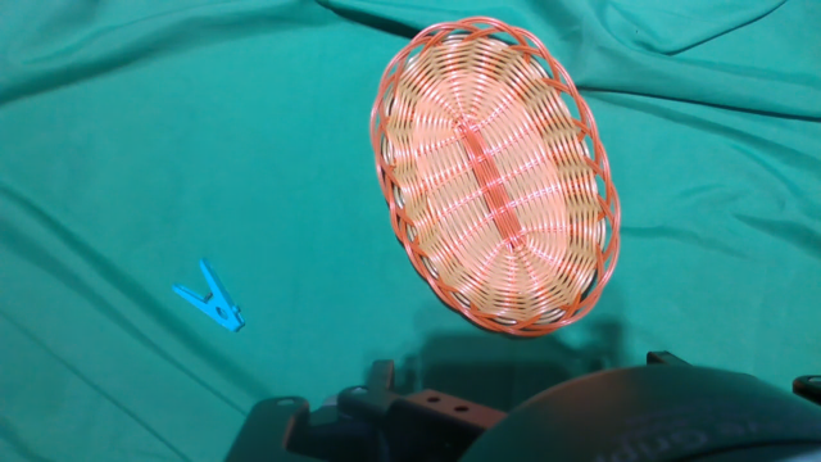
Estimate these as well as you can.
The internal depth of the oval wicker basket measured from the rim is 3 cm.
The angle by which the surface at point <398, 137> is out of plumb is 49 degrees.
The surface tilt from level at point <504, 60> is 39 degrees.
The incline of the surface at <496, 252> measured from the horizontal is 8 degrees.
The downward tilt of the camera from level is 89 degrees.
